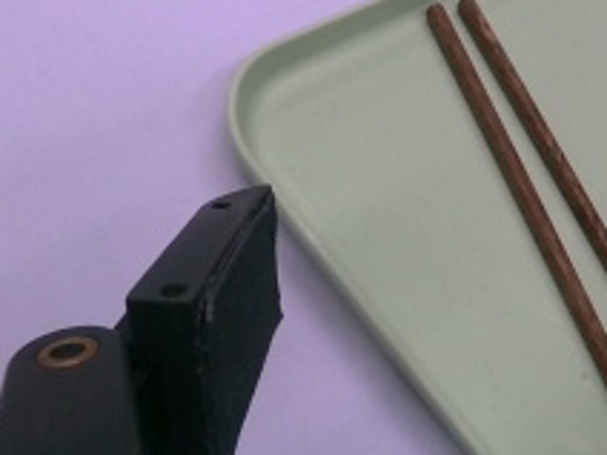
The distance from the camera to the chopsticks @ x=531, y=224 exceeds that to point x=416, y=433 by 2.7 cm.
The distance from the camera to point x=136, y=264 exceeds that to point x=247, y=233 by 9.1 cm.
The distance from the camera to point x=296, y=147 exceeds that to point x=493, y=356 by 2.6 cm.
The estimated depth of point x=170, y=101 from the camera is 20.9 cm.
